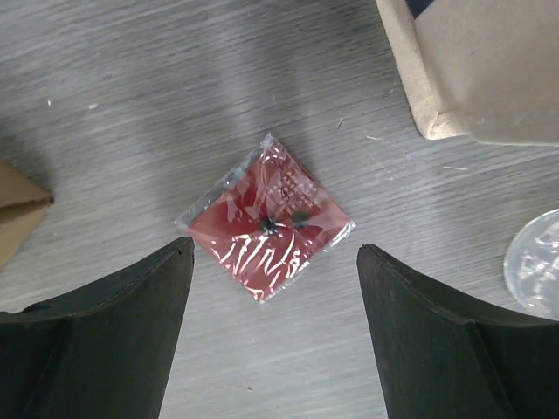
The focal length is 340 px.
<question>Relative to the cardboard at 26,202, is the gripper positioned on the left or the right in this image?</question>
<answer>right</answer>
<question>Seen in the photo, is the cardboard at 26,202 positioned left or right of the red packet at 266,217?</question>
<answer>left</answer>
